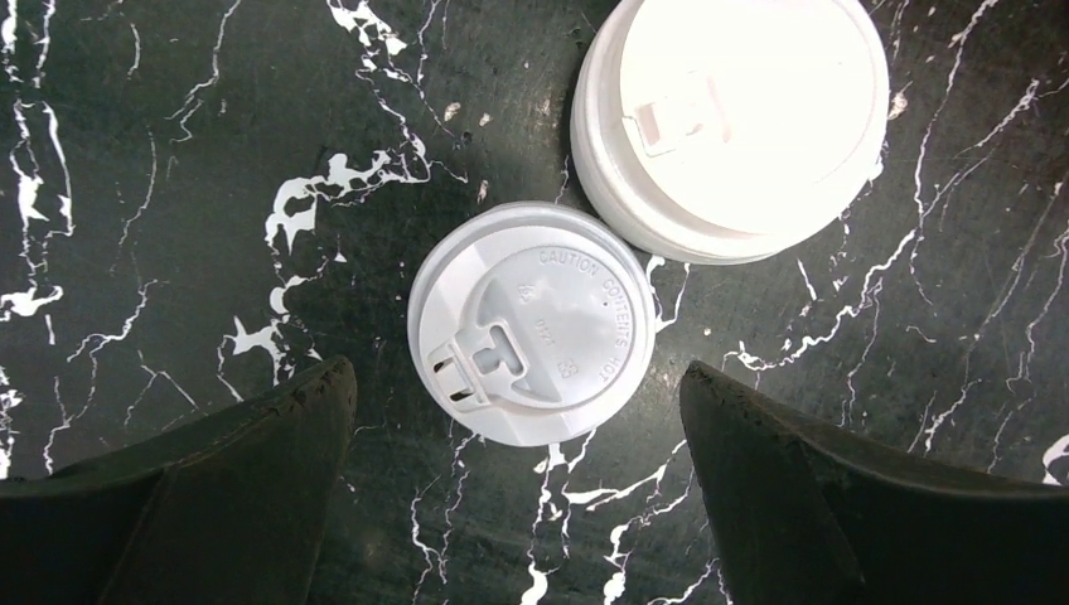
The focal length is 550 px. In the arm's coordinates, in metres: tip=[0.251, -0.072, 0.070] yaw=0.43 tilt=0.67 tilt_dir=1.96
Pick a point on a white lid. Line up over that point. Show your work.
White lid: at (532, 296)
Going straight down, the gripper lands at: (513, 336)
Gap right in the picture ≈ 0.006 m
Gap up in the picture ≈ 0.014 m
Picture right, in the arm's axes = (cos(yaw), sin(yaw)) = (cos(0.43), sin(0.43)) = (0.909, 0.417)
Picture up, in the arm's axes = (-sin(yaw), cos(yaw)) = (-0.417, 0.909)
Move = gap right · picture right + gap up · picture up = 0.006 · (0.909, 0.417) + 0.014 · (-0.417, 0.909) = (0.000, 0.015) m
New position = tip + move = (0.251, -0.072) + (0.000, 0.015) = (0.251, -0.057) m
Length of the move = √(0.000² + 0.015²) = 0.015 m
Lined up before moving (within 0.02 m)? 0.015 < 0.02, so yes
